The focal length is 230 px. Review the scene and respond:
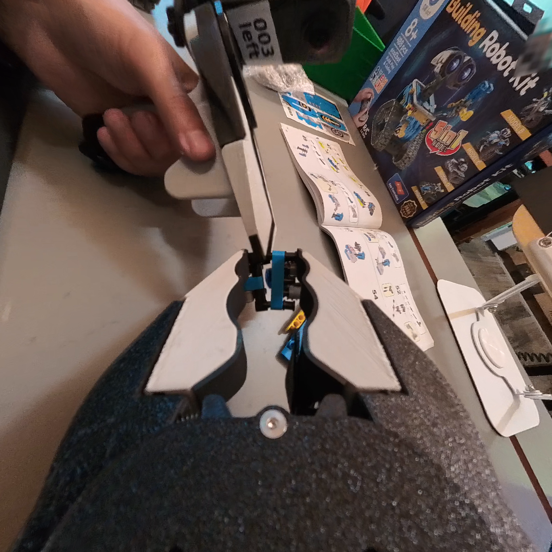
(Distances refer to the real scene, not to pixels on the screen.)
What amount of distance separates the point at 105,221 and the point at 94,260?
33mm

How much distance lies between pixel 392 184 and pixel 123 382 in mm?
505

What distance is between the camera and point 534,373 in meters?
1.382

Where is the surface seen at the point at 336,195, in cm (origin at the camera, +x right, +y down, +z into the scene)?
(8.0, -10.8, 30.9)

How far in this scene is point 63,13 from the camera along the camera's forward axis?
12.5 centimetres

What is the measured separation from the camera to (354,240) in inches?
11.72

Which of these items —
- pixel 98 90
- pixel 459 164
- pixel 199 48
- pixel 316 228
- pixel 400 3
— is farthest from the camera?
pixel 400 3

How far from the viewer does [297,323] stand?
0.676ft

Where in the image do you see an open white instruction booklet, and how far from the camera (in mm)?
(358, 239), 304 mm

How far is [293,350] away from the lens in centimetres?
19.4

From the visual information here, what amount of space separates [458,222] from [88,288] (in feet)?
5.652

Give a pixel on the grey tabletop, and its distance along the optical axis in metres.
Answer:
(89,269), 0.154 metres

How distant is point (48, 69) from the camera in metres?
0.144

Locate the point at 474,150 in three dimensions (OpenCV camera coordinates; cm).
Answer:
(28.1, -17.7, 32.7)

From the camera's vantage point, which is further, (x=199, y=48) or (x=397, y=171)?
(x=397, y=171)

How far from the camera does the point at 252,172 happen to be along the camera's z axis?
0.423ft

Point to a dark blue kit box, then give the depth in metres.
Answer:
(448, 104), 0.352 metres

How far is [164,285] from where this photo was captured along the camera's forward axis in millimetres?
174

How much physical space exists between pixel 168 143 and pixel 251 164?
69 mm

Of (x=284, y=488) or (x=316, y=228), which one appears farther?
(x=316, y=228)
